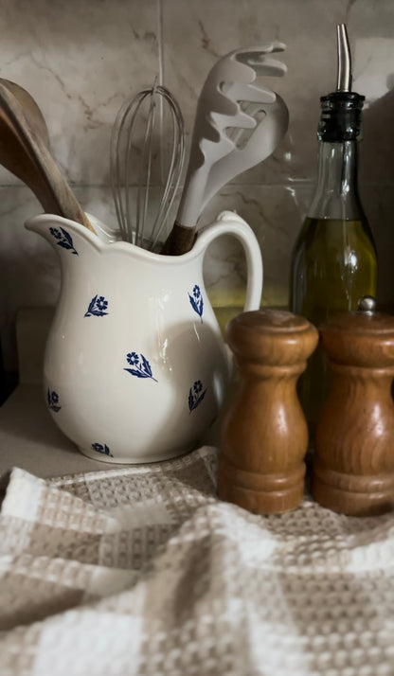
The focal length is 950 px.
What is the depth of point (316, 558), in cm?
55.8
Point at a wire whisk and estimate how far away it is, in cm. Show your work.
Position in the image: (146, 163)
Endpoints: (138, 244), (155, 81)
Span in the image = √((155 − 138)² + (244 − 81)²) = 164 px
Real span ≈ 13.5 cm
Depth = focal length × real span ÷ span in the image = 950 × 13.5 ÷ 164 = 78.2 cm
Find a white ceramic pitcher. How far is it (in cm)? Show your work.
Position in the image: (135, 342)
Endpoints: (126, 461), (143, 249)
Span in the image = √((143 − 126)² + (461 − 249)²) = 213 px
Real span ≈ 14.4 cm
Depth = focal length × real span ÷ span in the image = 950 × 14.4 ÷ 213 = 64.2 cm
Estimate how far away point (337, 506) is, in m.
0.61
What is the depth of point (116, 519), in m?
0.60
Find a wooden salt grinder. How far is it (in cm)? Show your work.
Position in the image: (265, 412)
Endpoints: (259, 512), (273, 310)
Span in the image = √((273 − 259)² + (512 − 310)²) = 202 px
Real span ≈ 12.7 cm
Depth = focal length × real span ÷ span in the image = 950 × 12.7 ÷ 202 = 59.7 cm
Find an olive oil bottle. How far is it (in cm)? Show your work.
Position in the image: (332, 231)
Endpoints: (310, 441), (344, 26)
Span in the image = √((344 − 310)² + (441 − 26)²) = 416 px
Real span ≈ 30.5 cm
Depth = focal length × real span ÷ span in the image = 950 × 30.5 ÷ 416 = 69.7 cm
